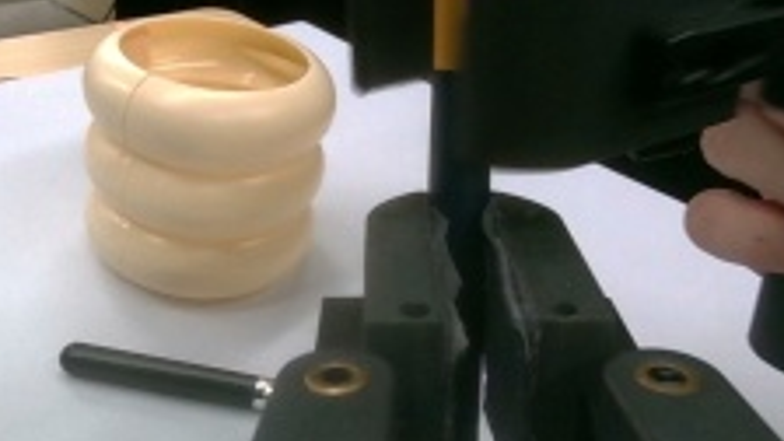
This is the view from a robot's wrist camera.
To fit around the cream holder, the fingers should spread ten centimetres.
